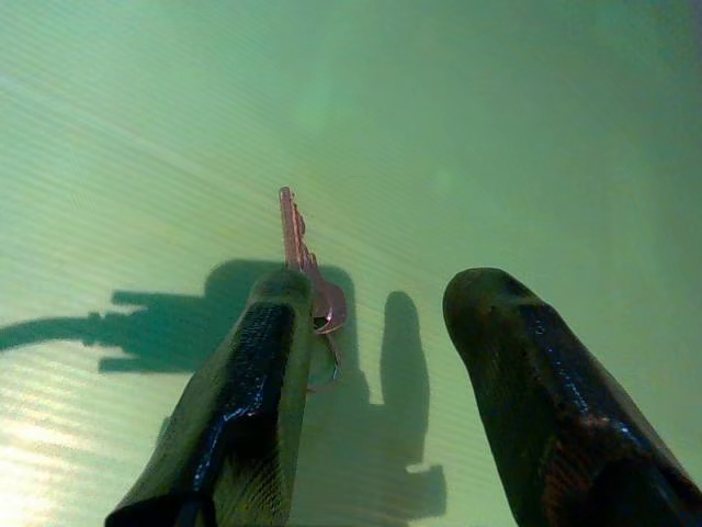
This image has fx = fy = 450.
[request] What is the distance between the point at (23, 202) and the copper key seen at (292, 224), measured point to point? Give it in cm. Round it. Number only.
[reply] 7
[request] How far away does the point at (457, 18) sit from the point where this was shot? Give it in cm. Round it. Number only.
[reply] 23
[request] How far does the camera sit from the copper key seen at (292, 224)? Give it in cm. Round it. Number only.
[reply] 15
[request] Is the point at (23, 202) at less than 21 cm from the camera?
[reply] yes
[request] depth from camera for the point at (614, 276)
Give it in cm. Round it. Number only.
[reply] 22
